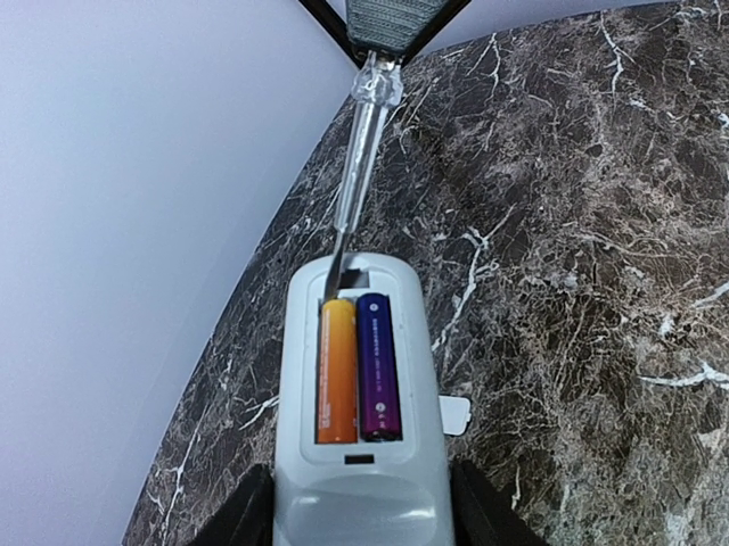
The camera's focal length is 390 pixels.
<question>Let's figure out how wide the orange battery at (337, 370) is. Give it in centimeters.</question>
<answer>~1.0 centimeters</answer>
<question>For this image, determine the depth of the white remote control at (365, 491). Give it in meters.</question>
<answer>~0.078 meters</answer>
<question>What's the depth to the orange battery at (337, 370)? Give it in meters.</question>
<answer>~0.100 meters</answer>
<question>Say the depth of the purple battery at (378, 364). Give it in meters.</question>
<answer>~0.099 meters</answer>
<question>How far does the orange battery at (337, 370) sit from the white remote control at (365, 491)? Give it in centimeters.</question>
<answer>~3.3 centimeters</answer>
